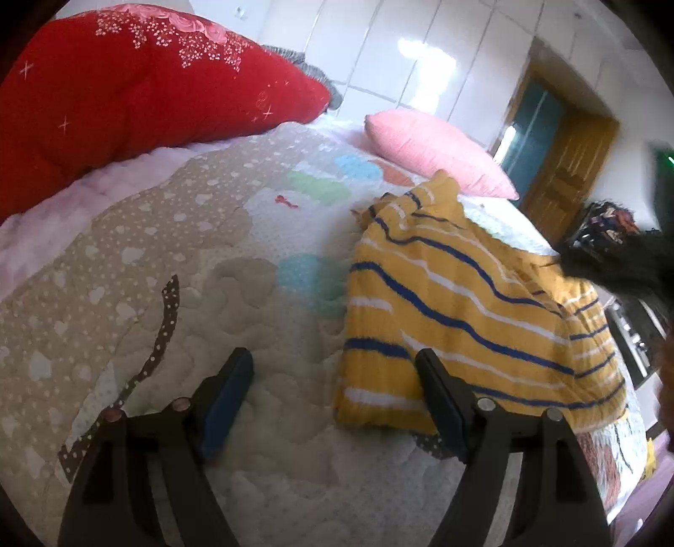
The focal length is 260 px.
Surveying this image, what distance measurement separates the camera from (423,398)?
97 millimetres

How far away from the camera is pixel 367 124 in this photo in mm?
484

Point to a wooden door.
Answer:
(565, 168)

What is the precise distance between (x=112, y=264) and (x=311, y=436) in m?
0.151

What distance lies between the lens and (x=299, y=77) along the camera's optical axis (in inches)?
18.23

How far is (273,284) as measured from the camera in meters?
0.156

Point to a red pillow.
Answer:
[139, 92]

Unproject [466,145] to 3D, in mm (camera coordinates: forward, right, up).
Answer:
(509, 324, 334)

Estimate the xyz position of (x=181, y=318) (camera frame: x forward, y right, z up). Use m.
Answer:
(0.114, -0.077, -0.018)

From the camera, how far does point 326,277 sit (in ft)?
0.585

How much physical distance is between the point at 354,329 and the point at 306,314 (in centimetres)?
4.2

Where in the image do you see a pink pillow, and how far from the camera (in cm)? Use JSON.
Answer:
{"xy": [430, 152], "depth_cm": 50.6}

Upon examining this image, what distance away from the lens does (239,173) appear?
25.2 cm

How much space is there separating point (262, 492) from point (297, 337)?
0.080m

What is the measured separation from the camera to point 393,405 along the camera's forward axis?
96mm

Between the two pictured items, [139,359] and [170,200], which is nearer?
[139,359]

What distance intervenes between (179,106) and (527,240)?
75.7 centimetres

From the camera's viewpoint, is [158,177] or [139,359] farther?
[158,177]

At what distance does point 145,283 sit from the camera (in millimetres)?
119

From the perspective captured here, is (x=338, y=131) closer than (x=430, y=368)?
No

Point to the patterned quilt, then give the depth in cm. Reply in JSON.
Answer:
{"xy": [188, 261], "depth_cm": 14.4}

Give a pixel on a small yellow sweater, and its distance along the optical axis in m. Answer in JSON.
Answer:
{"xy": [454, 303], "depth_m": 0.140}
